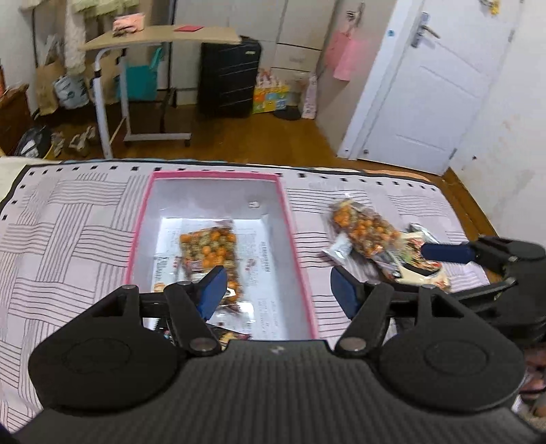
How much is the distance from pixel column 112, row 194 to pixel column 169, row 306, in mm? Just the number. 462
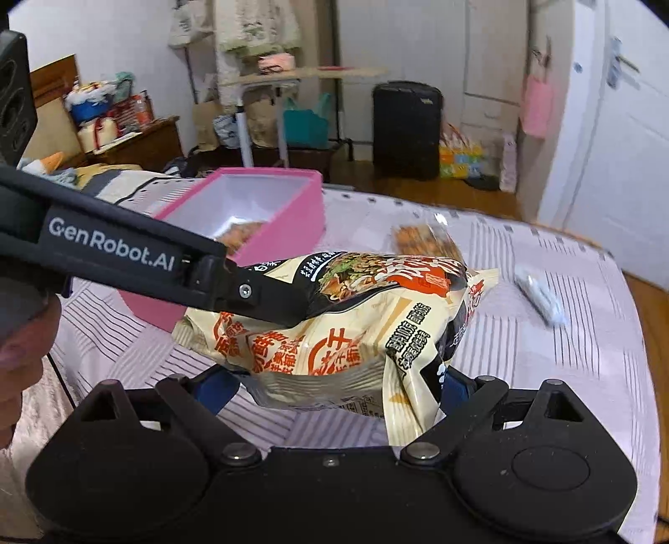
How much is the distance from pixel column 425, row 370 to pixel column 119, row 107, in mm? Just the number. 1727
